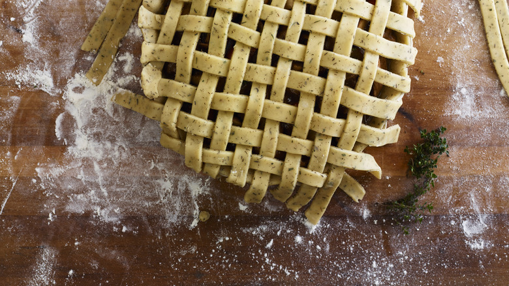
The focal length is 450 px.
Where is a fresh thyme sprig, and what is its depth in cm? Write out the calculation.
Pixel: (421, 177)
Edges: (402, 228), (441, 127)
Size in the image = √((441 − 402)² + (228 − 127)²) = 108 px
Physical size ≈ 9.5 cm
Distance from the camera = focal length × physical size ÷ size in the image = 450 × 9.5 ÷ 108 = 39.6 cm
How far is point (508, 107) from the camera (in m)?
0.397
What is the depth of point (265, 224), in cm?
39.9
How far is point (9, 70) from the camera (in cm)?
39.8
